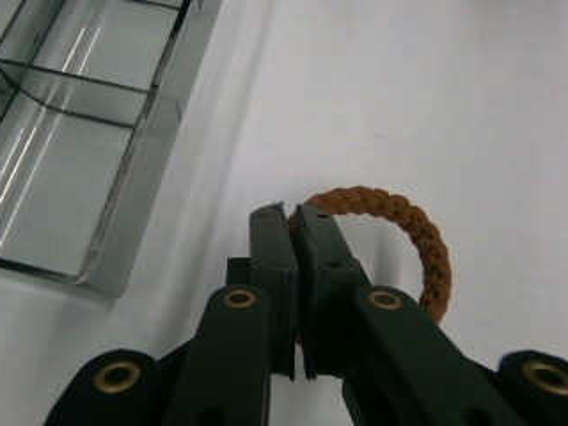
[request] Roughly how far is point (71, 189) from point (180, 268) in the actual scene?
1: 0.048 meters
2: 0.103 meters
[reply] 1
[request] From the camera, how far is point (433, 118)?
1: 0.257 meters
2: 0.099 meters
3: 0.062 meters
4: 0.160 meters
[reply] 4
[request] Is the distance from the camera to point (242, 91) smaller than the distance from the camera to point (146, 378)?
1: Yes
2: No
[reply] 2
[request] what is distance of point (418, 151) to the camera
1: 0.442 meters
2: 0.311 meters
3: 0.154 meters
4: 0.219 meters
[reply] 3
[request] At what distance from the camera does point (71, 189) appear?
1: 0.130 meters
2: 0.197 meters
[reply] 1
